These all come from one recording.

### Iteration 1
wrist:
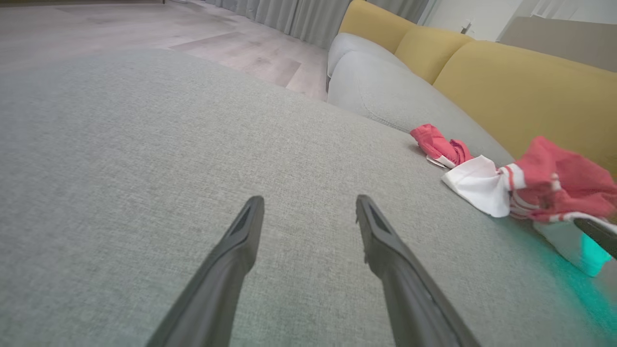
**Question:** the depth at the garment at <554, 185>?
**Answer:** Looks like 0.223 meters.

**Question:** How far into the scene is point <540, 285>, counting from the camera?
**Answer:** Somewhere near 0.204 meters.


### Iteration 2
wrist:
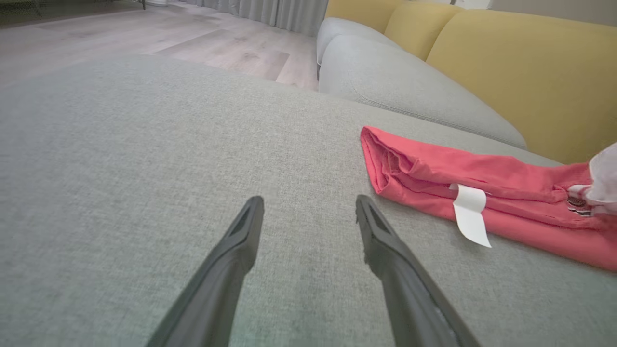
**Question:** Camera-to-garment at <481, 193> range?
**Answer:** Around 0.192 meters.

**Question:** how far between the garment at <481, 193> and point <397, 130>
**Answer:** Roughly 0.148 meters in a straight line.

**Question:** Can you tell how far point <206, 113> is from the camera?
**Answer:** Close to 0.234 meters.

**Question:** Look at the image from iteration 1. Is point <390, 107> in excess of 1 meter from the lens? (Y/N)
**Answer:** N

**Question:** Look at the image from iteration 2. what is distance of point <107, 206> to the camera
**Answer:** I'd estimate 0.138 meters.

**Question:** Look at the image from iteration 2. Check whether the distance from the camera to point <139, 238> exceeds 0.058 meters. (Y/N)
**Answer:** Y

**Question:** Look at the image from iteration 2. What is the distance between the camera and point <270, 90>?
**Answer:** I'd say 0.331 meters.

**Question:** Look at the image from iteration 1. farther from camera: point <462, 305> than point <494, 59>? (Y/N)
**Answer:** N

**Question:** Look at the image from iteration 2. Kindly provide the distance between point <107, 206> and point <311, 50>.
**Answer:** approx 2.743 meters

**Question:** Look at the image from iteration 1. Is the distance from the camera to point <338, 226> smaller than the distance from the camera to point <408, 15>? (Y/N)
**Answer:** Y

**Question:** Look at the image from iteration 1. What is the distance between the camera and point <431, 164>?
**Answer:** That's 0.317 meters.

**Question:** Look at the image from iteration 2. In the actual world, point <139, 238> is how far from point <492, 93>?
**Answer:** It's about 1.152 meters.

